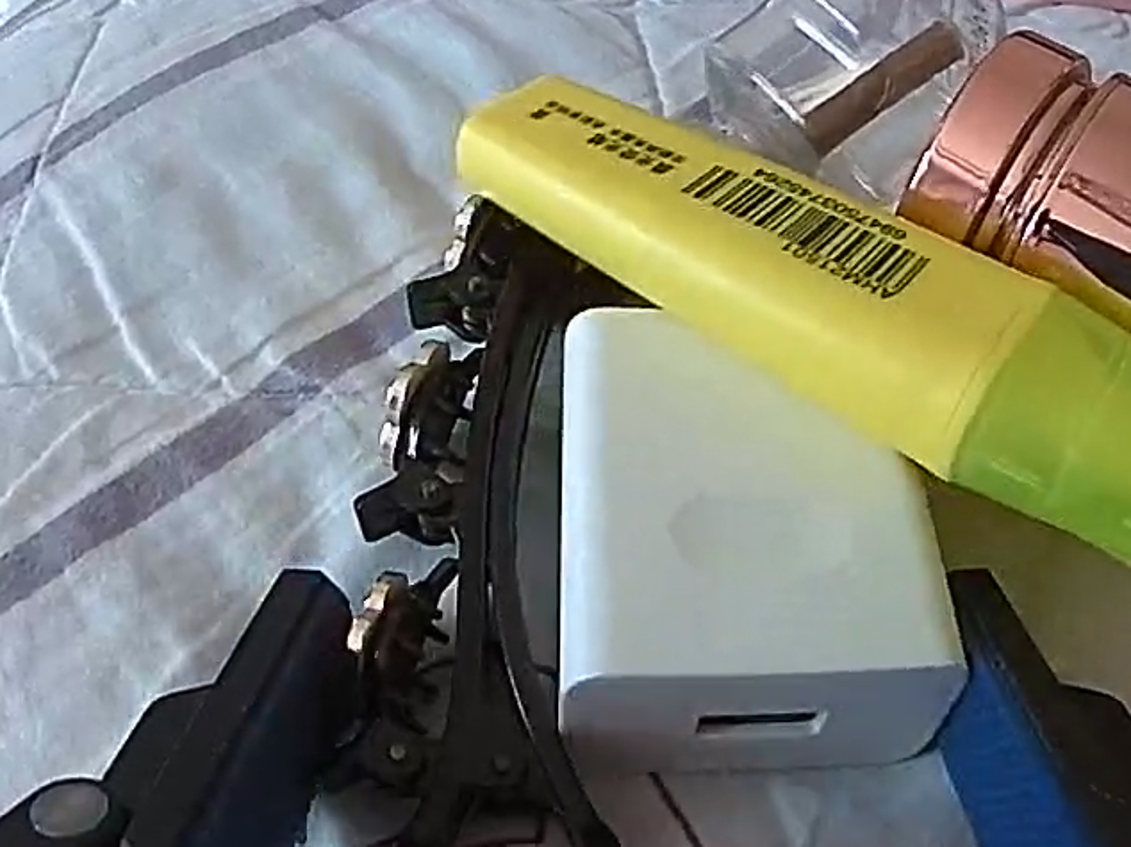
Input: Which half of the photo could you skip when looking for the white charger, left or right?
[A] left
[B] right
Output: [A]
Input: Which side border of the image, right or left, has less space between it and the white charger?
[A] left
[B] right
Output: [B]
